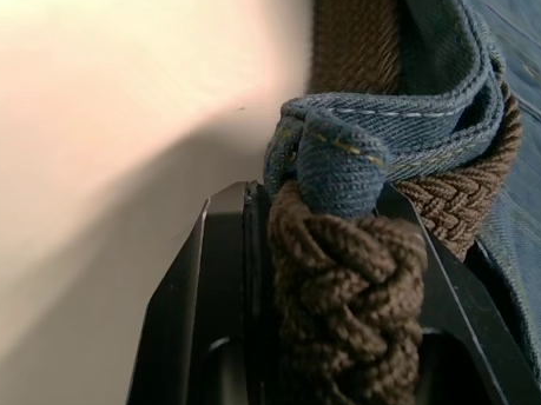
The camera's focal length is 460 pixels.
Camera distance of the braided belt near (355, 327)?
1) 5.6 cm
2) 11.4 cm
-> 1
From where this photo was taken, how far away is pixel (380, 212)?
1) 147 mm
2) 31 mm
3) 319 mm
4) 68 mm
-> 4
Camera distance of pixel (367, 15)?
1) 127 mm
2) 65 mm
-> 1
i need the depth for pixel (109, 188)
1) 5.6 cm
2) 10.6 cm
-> 2
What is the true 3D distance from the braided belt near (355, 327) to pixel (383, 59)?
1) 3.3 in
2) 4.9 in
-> 1
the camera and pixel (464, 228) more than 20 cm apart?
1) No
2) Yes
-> 1
